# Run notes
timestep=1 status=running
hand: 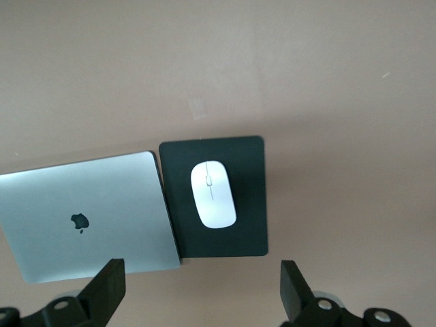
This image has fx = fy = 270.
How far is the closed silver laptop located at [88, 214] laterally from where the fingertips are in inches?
Roughly 8.2 inches left for the closed silver laptop located at [88, 214].
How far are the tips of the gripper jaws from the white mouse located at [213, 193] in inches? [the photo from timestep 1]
Approximately 9.7 inches.
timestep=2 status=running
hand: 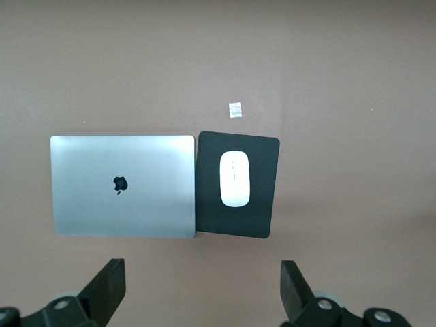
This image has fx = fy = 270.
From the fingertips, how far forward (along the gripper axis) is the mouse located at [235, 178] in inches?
Still 14.5 inches.
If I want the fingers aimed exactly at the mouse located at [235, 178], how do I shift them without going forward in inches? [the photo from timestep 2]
I'd say 1.6 inches right and 0.3 inches up.
